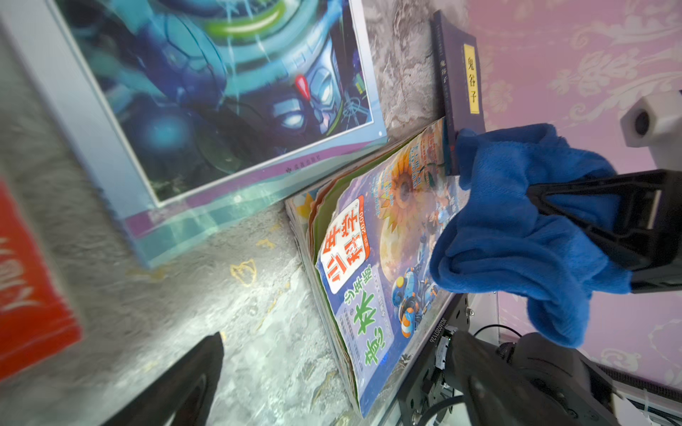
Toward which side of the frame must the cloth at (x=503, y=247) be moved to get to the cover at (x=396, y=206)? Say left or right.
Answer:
left
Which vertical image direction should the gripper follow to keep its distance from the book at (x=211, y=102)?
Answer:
down
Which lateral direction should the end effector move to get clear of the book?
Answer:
right
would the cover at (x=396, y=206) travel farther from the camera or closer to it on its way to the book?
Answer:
closer
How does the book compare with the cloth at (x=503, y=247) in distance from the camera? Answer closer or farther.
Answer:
closer
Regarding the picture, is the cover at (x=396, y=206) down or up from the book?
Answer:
down
